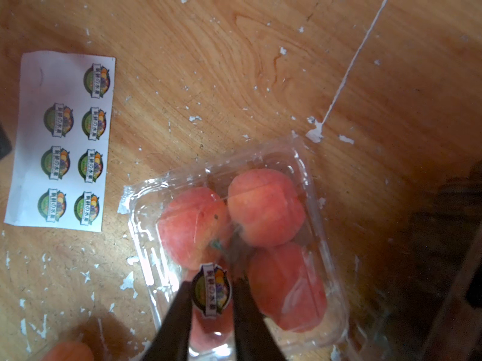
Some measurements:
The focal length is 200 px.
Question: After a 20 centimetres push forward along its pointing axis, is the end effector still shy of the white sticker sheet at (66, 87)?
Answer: No.

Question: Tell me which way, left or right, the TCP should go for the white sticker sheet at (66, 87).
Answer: Left.

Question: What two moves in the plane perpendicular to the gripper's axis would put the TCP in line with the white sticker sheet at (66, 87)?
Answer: Left: 11.1 centimetres, then up: 7.6 centimetres.

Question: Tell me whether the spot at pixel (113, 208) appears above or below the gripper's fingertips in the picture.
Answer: Above.

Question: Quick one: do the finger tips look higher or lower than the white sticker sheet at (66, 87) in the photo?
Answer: Lower.

